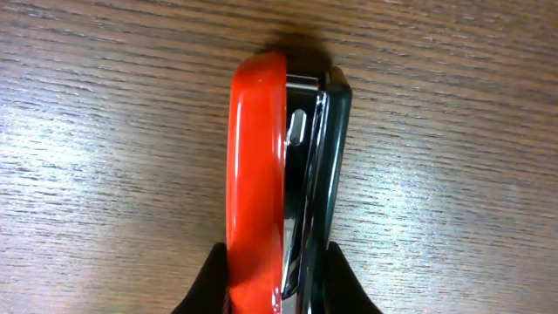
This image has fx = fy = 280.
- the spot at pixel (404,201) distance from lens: 9 centimeters.
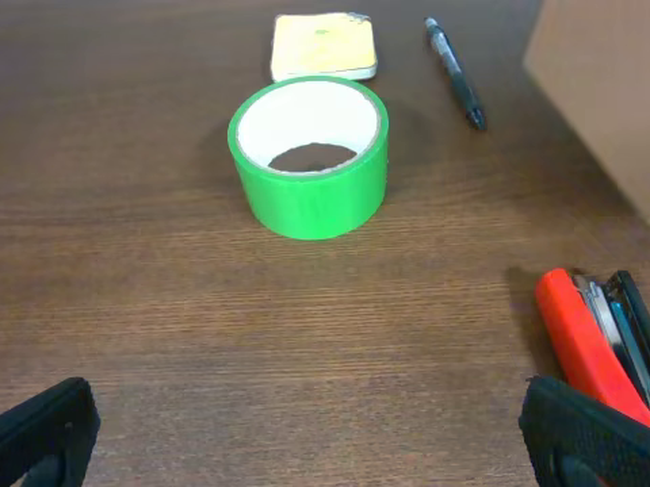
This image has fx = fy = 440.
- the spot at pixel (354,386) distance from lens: 21 centimeters.
